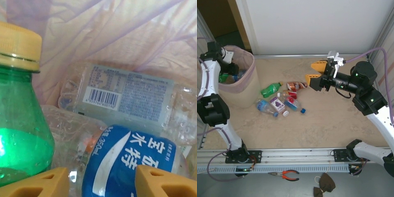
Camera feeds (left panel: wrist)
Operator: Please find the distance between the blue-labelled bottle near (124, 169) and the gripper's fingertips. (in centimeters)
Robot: It measures 1.4 centimeters.
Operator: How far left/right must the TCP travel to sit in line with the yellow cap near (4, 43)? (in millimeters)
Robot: It's 38 millimeters left.
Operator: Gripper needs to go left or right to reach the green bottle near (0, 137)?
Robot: Going by the photo, left.
